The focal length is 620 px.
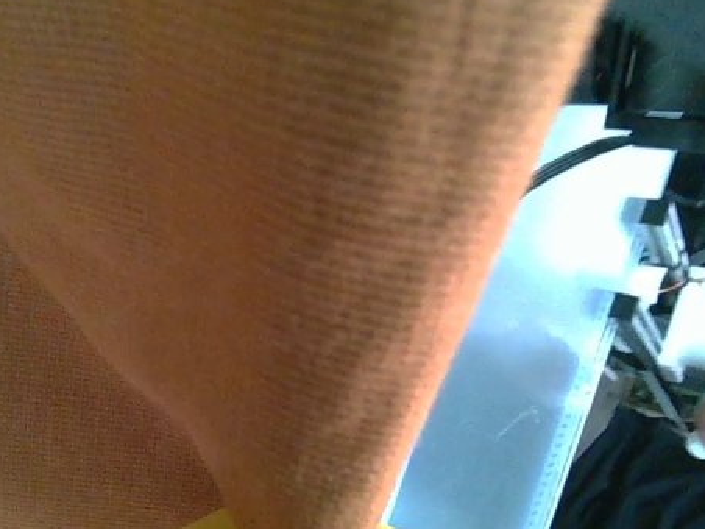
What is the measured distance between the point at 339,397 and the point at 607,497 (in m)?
1.036

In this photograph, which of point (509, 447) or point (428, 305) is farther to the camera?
point (509, 447)

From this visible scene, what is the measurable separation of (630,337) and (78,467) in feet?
2.550

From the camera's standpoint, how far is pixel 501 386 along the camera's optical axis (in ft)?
1.601

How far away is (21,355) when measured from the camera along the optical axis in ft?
0.345

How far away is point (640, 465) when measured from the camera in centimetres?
96.4

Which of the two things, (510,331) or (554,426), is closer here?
(510,331)

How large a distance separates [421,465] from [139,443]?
0.320 m

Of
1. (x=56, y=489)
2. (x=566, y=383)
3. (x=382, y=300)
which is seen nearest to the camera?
(x=382, y=300)

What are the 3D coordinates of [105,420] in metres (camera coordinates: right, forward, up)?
(-0.046, 0.108, -0.029)

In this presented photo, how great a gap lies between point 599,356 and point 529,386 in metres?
0.224

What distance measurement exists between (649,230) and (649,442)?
42.9cm

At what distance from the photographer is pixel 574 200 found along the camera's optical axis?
0.522 m

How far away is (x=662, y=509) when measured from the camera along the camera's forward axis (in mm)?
901

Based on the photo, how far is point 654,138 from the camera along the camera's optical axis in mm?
270

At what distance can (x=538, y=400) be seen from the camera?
1.886ft

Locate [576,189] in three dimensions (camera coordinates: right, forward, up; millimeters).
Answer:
(178, 519, 59)

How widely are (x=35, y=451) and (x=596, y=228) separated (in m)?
0.564

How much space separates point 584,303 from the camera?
2.028 ft

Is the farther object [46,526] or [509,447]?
[509,447]

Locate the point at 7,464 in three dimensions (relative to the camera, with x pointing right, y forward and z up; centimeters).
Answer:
(-6.5, 10.6, -3.7)

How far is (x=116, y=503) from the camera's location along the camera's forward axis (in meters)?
0.109

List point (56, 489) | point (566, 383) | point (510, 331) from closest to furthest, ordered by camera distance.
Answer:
point (56, 489) → point (510, 331) → point (566, 383)
